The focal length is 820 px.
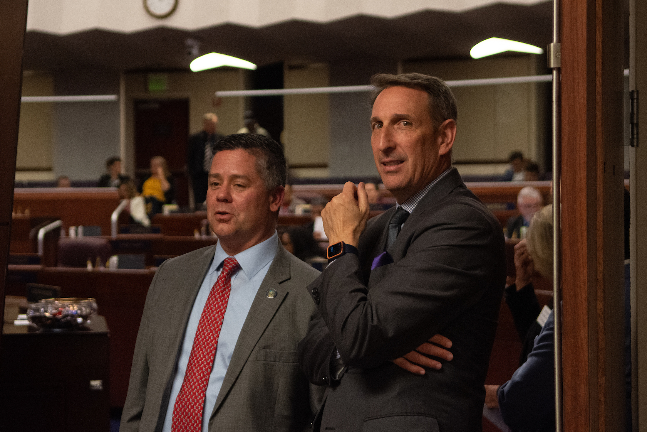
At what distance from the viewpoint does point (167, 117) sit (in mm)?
15571

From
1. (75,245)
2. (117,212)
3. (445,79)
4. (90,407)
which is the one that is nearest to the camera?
(90,407)

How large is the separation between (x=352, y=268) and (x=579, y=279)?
39 centimetres

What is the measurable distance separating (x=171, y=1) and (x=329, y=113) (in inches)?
141

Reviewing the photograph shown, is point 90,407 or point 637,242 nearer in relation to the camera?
point 637,242

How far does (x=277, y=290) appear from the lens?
182cm

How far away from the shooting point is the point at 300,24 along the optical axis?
12.1 meters

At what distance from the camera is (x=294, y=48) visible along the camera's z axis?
13394 millimetres

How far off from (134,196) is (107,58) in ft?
17.9

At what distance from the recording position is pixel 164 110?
15.6 meters

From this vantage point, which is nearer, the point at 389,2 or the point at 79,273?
the point at 79,273

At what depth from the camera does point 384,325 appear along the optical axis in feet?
4.64

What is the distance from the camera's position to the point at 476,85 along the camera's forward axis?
45.7 ft

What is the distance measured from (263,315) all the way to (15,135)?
789 millimetres

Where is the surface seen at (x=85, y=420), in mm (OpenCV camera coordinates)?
(-781, 670, 2658)

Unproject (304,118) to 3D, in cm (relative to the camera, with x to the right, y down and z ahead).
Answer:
(-36, -177, 1483)

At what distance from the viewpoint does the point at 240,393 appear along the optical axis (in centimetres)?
171

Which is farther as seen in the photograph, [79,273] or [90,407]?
[79,273]

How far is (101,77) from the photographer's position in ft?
48.7

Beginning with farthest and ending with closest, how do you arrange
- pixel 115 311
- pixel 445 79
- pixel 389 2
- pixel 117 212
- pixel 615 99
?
pixel 445 79 > pixel 389 2 > pixel 117 212 > pixel 115 311 > pixel 615 99

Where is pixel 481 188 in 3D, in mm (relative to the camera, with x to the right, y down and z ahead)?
(2001, -344, 10461)

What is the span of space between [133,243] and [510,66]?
28.9 ft

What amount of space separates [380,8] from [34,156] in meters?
7.52
